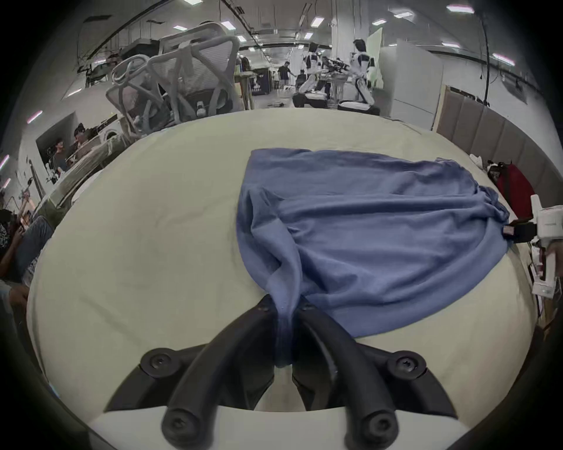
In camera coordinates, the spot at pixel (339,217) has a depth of seventeen centimetres.
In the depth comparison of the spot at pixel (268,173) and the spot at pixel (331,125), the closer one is the spot at pixel (268,173).
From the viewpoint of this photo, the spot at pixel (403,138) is forty-three centimetres away.
